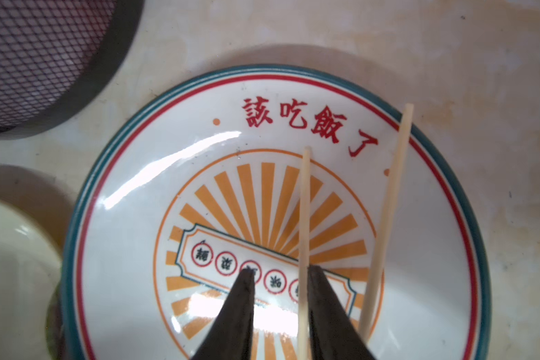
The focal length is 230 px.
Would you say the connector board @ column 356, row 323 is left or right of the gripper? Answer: This image doesn't seem to have a connector board in it.
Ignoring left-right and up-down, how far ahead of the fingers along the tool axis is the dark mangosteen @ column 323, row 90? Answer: I can't spot any dark mangosteen.
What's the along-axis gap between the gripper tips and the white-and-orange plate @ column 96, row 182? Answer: Approximately 3.5 centimeters.
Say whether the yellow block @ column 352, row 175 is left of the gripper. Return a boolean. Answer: I don't see any yellow block in this image.
